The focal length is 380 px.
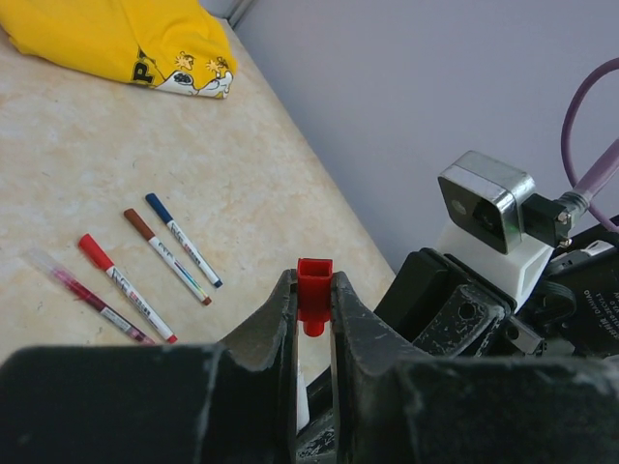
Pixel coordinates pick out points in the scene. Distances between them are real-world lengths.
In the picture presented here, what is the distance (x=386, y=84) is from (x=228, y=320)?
0.556 m

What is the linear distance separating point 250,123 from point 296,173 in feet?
0.413

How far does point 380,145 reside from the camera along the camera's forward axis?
30.90 inches

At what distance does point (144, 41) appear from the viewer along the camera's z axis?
53.4 cm

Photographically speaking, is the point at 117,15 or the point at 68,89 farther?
the point at 117,15

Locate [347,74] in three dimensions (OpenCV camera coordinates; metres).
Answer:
(0.069, -0.330, 0.786)

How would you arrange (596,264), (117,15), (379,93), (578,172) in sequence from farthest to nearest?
(379,93) → (578,172) → (117,15) → (596,264)

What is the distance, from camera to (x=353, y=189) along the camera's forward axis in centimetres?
83.7

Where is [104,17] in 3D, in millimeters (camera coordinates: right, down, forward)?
(-277, -284, 493)

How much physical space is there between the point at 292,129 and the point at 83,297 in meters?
0.556

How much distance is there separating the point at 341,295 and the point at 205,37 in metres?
0.654

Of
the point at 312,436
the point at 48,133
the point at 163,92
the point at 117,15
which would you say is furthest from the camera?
the point at 163,92

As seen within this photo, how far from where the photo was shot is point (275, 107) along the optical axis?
0.794 meters

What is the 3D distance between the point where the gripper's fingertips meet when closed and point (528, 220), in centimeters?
10.4

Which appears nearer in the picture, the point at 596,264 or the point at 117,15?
the point at 596,264

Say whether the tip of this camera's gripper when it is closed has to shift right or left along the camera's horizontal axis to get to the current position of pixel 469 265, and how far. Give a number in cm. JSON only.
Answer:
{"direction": "right", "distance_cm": 8.3}

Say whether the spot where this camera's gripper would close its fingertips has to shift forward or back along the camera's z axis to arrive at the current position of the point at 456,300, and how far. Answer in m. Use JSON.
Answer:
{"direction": "forward", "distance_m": 0.034}

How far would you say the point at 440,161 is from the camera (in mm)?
733

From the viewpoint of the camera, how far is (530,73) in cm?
62.6

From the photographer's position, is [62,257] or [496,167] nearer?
[496,167]

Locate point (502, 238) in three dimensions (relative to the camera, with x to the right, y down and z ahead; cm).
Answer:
(8.9, 0.3, 17.9)

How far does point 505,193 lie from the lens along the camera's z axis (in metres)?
0.168

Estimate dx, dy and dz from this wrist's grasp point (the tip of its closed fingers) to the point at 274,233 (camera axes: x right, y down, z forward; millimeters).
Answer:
(-64, -18, 441)

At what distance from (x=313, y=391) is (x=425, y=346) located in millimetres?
61

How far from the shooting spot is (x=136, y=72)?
0.515 meters

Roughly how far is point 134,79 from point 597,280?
565mm

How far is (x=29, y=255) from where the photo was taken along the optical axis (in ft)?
1.116
